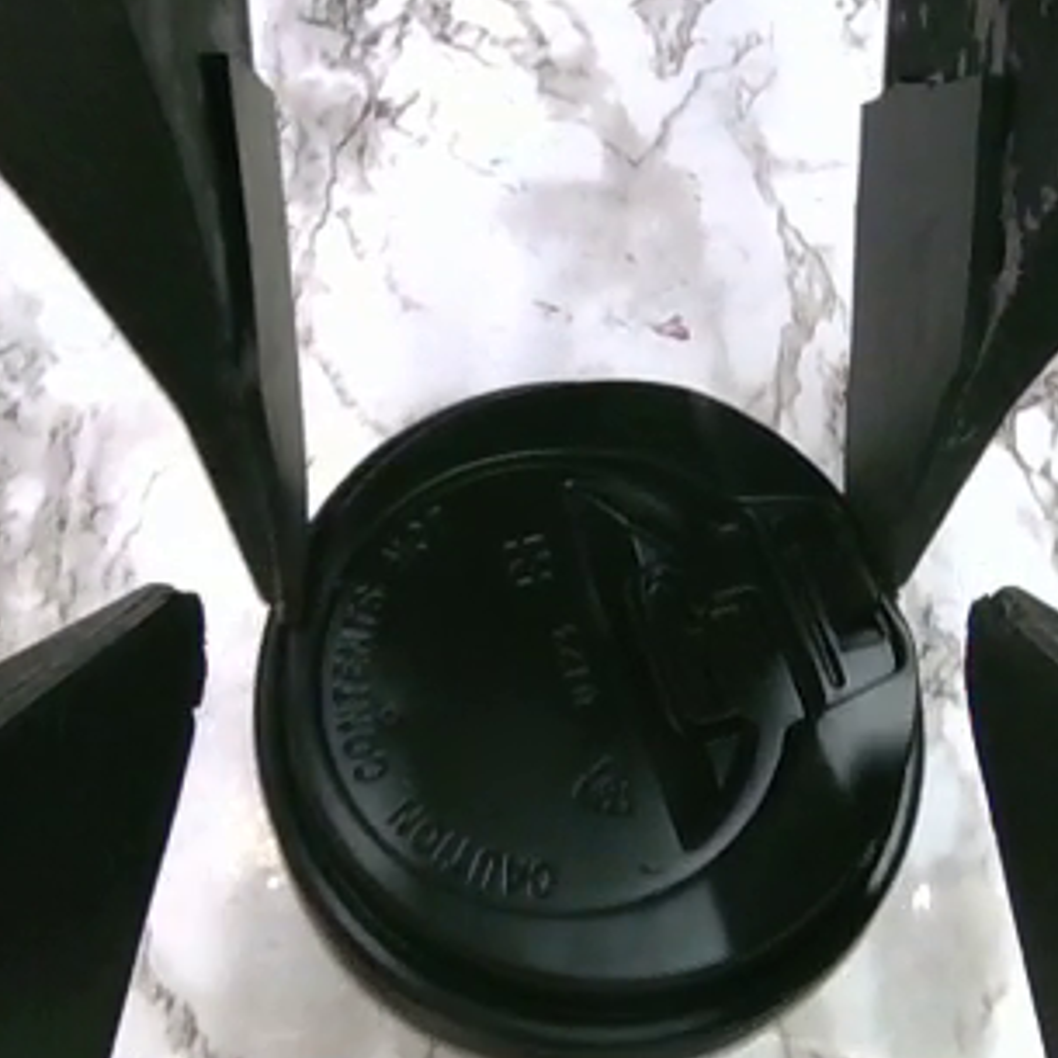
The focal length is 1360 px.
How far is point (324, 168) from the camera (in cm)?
34.0
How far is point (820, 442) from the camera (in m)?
0.326
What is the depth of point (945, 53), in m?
0.154
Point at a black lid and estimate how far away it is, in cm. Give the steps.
Location: (594, 695)
Opposite edges: (261, 728), (917, 728)
Apparent size = 917 − 261 = 656 px
Real size ≈ 7.9 cm
Depth = focal length × real size / apparent size = 1360 × 7.9 / 656 = 16.4 cm
